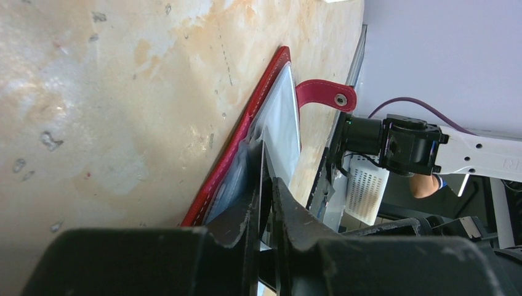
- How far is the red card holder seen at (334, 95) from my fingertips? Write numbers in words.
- Nine centimetres
